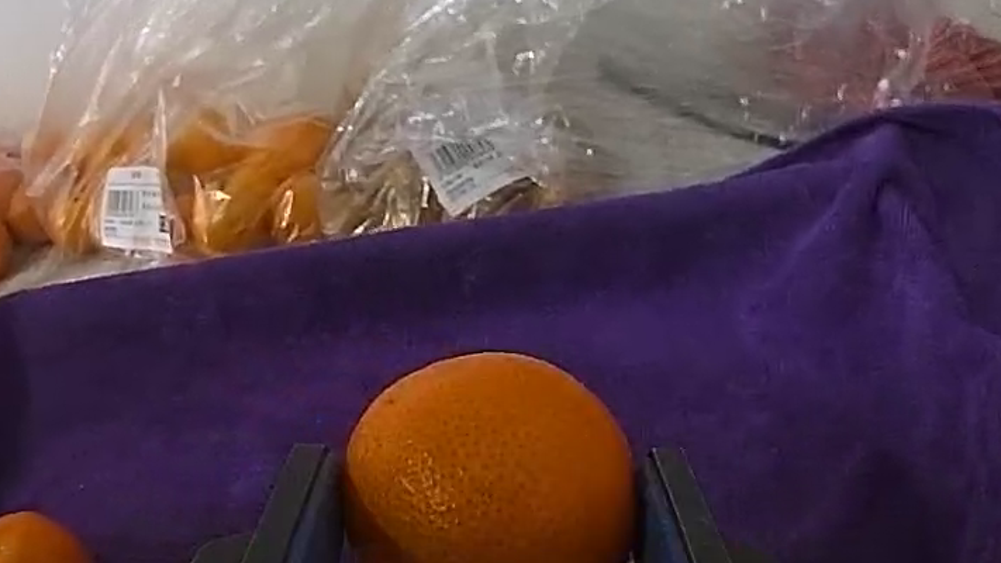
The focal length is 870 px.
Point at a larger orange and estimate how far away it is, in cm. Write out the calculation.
Position in the image: (490, 475)
Endpoints: (347, 500), (632, 500)
Size in the image = 632 - 347 = 285 px
Actual size: about 3.5 cm
Distance = focal length * actual size / size in the image = 870 * 3.5 / 285 = 10.7 cm
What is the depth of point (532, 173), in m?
0.300
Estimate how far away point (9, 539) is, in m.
0.203
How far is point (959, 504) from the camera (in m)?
0.172
